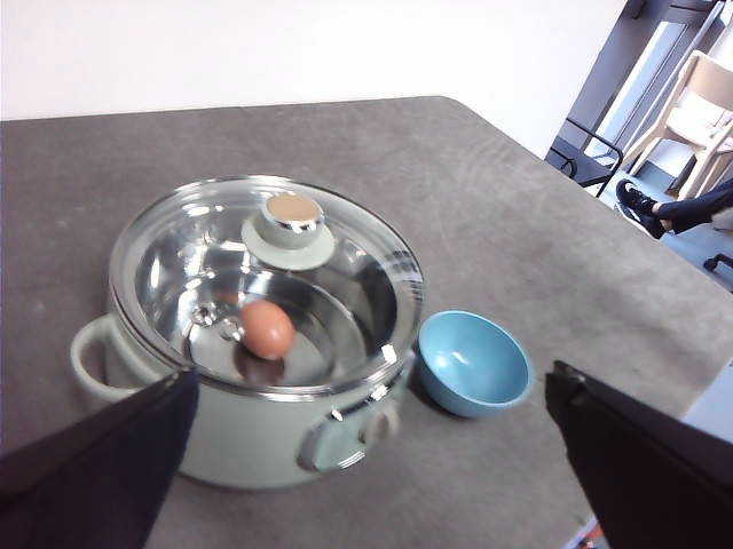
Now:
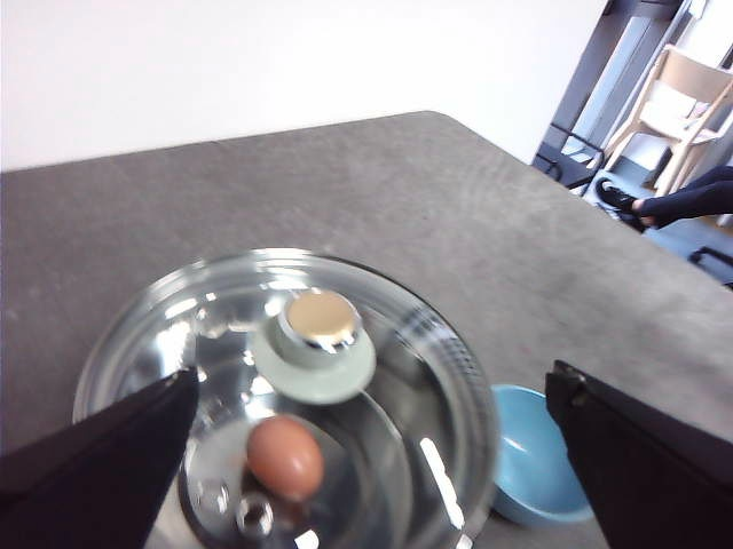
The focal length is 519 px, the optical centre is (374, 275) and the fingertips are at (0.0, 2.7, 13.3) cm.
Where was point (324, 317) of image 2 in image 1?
[296, 211]
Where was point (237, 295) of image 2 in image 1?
[240, 209]
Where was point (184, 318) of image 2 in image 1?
[196, 219]
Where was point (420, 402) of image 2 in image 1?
[377, 302]
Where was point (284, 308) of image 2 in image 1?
[267, 201]
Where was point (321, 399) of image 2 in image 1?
[290, 267]
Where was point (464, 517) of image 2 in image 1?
[396, 357]
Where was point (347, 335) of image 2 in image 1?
[311, 223]
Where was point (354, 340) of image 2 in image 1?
[316, 227]
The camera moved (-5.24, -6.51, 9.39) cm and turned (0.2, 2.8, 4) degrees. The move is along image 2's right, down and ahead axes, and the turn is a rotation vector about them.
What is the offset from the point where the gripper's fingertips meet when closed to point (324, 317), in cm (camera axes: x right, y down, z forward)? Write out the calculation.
Match in image 1: (296, 211)
Lens distortion: small
With the camera's turn undone = (296, 211) rotated by (-0.2, -2.8, -4) degrees = (266, 219)
Shift in y = 219 - 317 = -98 px
Pixels from centre = 219 - 275 = -56 px
Depth = (focal length × move down - pixels from centre × move ahead) / shift = (519 × (-6.51) - (-56) × 9.39) / (-98) = (-3378.69 - (-525.84)) / (-98) = -2852.85 / (-98) = 29.1 cm
Right of the camera = (x - centre x) × depth / focal length = (324 - 374) × 29.1 / 519 = -2.8 cm
Down from the camera = (y - centre y) × depth / focal length = (317 - 275) × 29.1 / 519 = 2.4 cm
From the fingertips = (right, down, depth) - fingertips = (-2.8, 2.4, 29.1) - (0.0, 2.7, 13.3) = (-2.8, -0.3, 15.8) cm
Would the fingertips close on that exact spot? no
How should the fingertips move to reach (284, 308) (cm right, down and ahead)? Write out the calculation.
Match in image 1: (267, 201)
Lens distortion: small
With the camera's turn undone = (267, 201) rotated by (-0.2, -2.8, -4) degrees = (235, 211)
Shift in y = 211 - 308 = -97 px
Pixels from centre = 211 - 275 = -64 px
Depth = (focal length × move down - pixels from centre × move ahead) / shift = (519 × (-6.51) - (-64) × 9.39) / (-97) = (-3378.69 - (-600.96)) / (-97) = -2777.73 / (-97) = 28.6 cm
Right of the camera = (x - centre x) × depth / focal length = (284 - 374) × 28.6 / 519 = -5.0 cm
Down from the camera = (y - centre y) × depth / focal length = (308 - 275) × 28.6 / 519 = 1.8 cm
From the fingertips = (right, down, depth) - fingertips = (-5.0, 1.8, 28.6) - (0.0, 2.7, 13.3) = (-5.0, -0.9, 15.3) cm
Would the fingertips close on that exact spot? no
